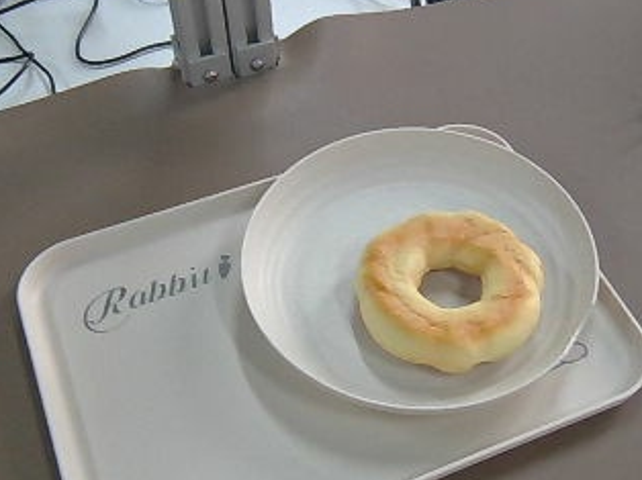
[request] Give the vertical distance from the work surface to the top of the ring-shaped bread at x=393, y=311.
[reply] Its top is 34 mm up.
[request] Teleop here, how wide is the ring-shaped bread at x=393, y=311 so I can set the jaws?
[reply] I'd estimate 98 mm.
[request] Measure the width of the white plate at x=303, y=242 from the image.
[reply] Looks like 195 mm.
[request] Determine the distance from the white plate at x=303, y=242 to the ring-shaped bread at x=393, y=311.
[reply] ~89 mm
